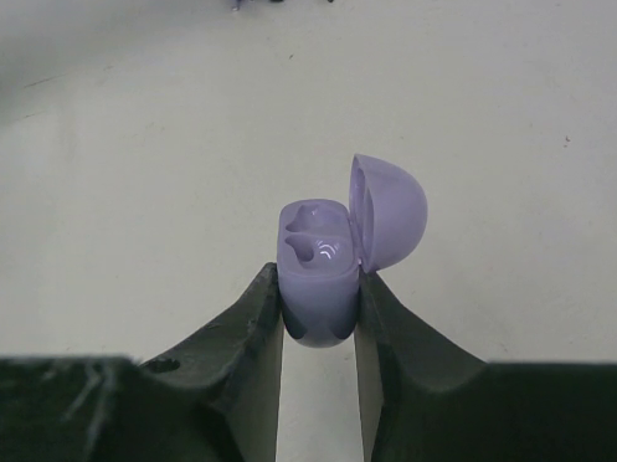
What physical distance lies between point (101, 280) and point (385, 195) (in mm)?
251

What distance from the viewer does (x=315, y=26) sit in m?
0.445

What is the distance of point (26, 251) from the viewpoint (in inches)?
12.98

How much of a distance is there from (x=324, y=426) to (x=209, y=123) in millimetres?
244

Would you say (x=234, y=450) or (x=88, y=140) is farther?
(x=88, y=140)

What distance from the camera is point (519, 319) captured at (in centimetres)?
27.6

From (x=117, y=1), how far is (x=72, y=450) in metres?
0.555

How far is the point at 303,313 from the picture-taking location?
119 mm

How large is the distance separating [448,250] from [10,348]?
0.272m

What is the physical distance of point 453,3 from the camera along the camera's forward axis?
1.479ft

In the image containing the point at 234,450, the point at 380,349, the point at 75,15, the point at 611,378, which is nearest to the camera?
the point at 611,378

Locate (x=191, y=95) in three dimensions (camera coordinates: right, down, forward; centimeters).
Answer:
(-9.7, -11.4, 40.4)

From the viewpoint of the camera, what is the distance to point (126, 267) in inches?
12.46

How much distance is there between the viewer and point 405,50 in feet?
1.365

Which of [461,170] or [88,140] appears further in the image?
[88,140]

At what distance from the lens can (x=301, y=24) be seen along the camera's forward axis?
449mm

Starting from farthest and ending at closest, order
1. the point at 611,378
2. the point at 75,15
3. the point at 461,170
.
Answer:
the point at 75,15, the point at 461,170, the point at 611,378

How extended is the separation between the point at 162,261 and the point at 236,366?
256 millimetres

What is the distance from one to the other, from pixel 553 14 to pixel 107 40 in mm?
418

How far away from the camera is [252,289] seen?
0.123 meters

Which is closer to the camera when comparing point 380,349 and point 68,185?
point 380,349

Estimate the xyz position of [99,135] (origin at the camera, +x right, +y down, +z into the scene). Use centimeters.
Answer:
(-16.5, -7.5, 38.6)

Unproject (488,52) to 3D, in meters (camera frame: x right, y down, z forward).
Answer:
(0.156, -0.154, 0.407)
